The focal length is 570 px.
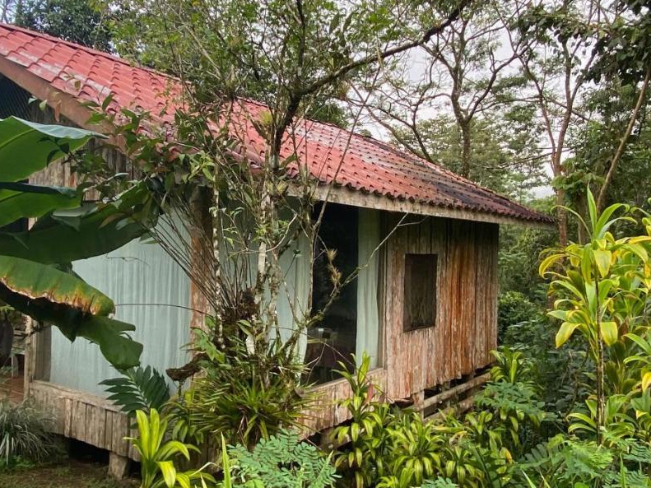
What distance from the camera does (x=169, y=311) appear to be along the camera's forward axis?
4.63 metres

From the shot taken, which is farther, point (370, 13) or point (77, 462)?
point (77, 462)

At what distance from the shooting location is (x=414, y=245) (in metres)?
6.76

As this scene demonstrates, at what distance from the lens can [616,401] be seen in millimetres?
3578

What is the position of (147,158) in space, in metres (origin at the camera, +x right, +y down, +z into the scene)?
(-1.12, -0.54, 3.52)

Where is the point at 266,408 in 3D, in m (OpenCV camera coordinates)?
(-0.39, 1.08, 3.76)

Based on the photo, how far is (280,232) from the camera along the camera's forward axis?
3.96 meters

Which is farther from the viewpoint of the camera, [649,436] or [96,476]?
[96,476]

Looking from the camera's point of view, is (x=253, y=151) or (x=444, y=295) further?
(x=444, y=295)

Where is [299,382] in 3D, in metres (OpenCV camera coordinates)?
(-0.19, 0.98, 4.08)

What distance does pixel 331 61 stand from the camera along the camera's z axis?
168 inches

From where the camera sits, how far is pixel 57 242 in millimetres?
3281

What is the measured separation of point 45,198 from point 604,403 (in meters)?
3.58

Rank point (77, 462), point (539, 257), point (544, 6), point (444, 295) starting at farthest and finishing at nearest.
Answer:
point (539, 257) > point (544, 6) > point (444, 295) > point (77, 462)

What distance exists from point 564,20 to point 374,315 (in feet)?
18.7

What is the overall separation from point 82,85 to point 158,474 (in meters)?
2.81

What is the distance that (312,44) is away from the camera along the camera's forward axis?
4319 millimetres

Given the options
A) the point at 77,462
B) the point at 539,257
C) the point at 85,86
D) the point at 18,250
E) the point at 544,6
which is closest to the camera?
the point at 18,250

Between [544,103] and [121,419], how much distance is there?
38.7 ft

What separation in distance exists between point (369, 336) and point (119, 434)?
8.87 ft

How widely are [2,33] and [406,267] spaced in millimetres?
4728

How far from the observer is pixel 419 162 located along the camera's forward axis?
955cm

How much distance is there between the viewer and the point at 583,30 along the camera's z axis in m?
8.28
